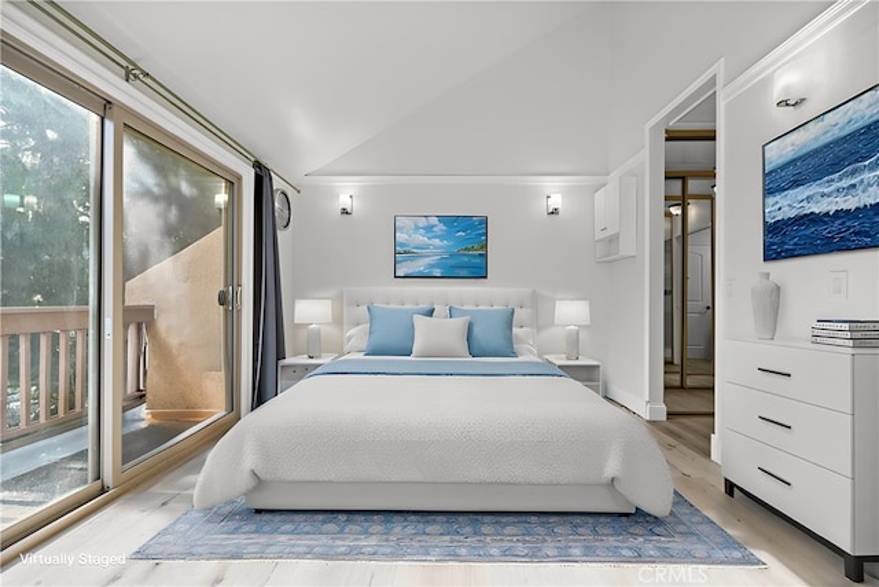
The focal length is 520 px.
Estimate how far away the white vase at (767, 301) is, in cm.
258.2
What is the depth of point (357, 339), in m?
4.789
